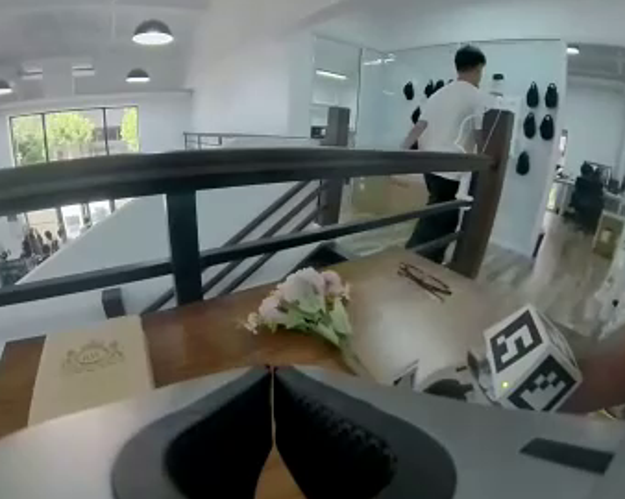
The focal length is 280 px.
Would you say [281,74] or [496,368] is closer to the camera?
[496,368]

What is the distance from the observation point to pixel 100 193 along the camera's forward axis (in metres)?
0.395

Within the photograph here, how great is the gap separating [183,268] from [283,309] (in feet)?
0.805

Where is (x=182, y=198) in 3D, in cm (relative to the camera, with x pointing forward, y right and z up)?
(50.0, -25.3, 9.9)

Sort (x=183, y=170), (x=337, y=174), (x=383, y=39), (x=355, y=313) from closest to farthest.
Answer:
(x=183, y=170)
(x=355, y=313)
(x=337, y=174)
(x=383, y=39)

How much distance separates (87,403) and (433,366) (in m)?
0.494

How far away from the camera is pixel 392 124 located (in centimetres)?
403.0

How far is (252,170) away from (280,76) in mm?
3199

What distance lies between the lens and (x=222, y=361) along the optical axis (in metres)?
0.399

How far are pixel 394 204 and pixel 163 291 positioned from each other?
3.142 m

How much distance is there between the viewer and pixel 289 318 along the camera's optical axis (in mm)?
471

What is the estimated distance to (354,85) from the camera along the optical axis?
153.40 inches

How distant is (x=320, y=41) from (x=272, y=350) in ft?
13.943

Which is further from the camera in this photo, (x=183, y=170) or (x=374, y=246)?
(x=374, y=246)

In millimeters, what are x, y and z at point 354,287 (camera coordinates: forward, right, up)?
(638, 95, -86)

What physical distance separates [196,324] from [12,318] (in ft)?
6.441

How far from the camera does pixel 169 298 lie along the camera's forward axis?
6.671 ft

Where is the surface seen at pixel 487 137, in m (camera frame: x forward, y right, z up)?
(1.403, 0.992, 0.604)

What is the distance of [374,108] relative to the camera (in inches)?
160.24

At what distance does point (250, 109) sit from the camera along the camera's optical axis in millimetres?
3775

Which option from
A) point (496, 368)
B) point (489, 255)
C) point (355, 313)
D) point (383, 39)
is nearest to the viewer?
point (496, 368)

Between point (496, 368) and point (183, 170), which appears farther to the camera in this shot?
point (183, 170)

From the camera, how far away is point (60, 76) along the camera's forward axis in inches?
136.84
